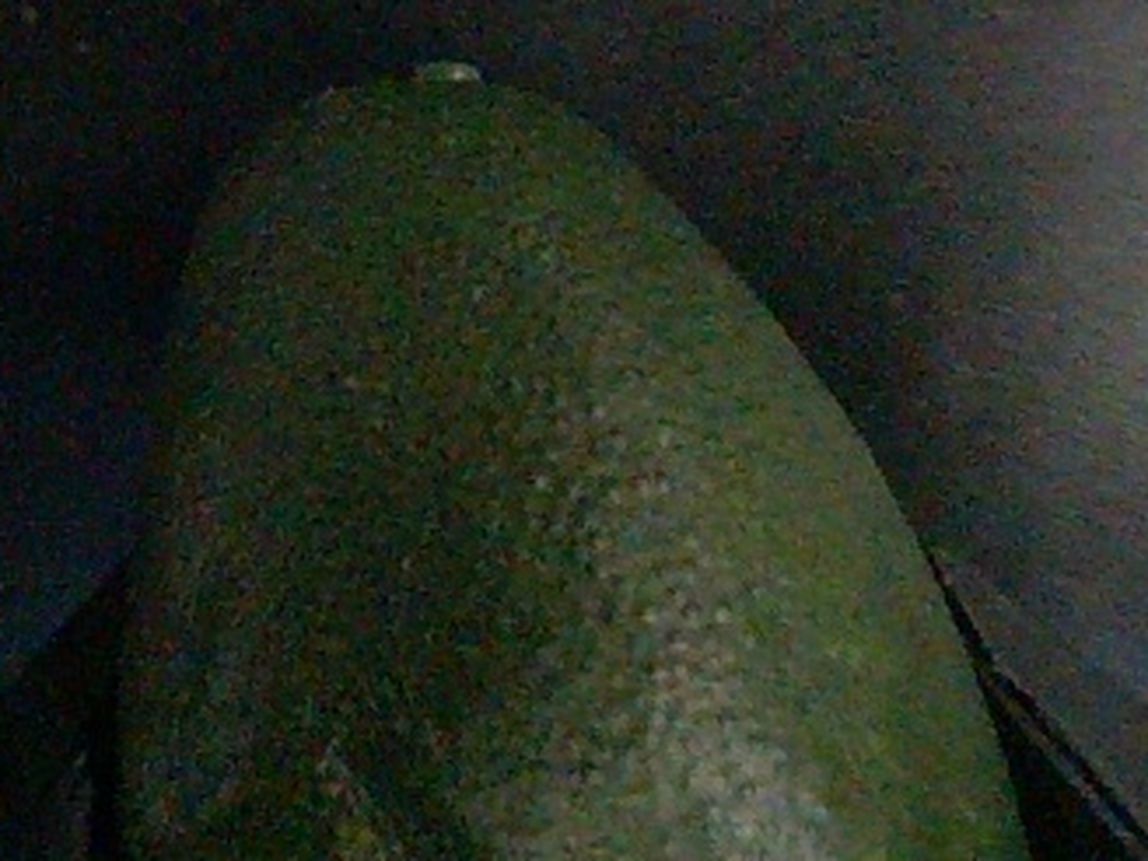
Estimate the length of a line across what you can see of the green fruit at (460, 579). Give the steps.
True span ~ 4.4 cm
Edge pixels: (135, 583), (930, 575)
Span in pixels = sqrt((930 - 135)**2 + (583 - 575)**2) = 795 px
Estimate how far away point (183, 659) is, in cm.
7.0
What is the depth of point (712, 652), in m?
0.064
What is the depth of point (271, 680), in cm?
6.6
